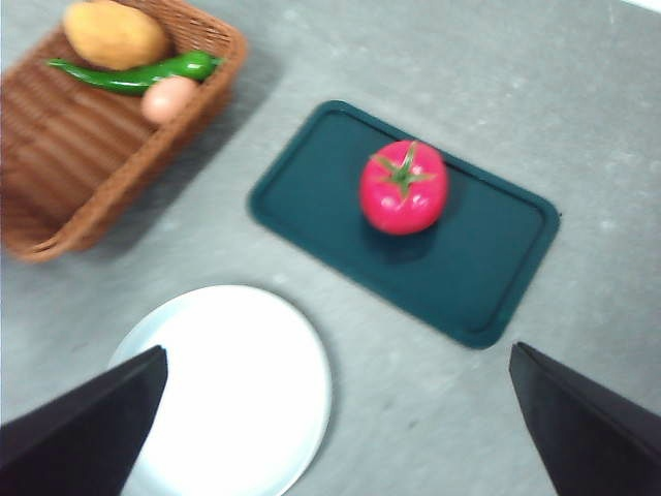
To drag the dark tray @ (460, 274) toward the centre of the photo, which way should it be pulled, right or left?
A) left
B) right
A) left

To protect a centred gripper from the dark tray @ (460, 274), on which side should a bumper pad go, left or right?
A) right
B) left
A) right

